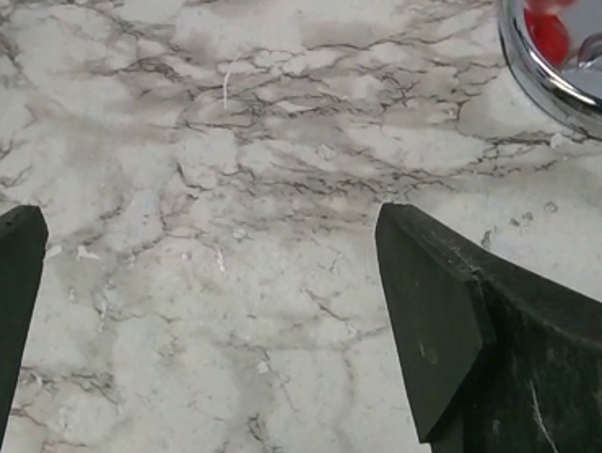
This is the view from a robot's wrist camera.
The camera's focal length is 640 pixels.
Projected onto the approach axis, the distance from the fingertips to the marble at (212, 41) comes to 240 millimetres.
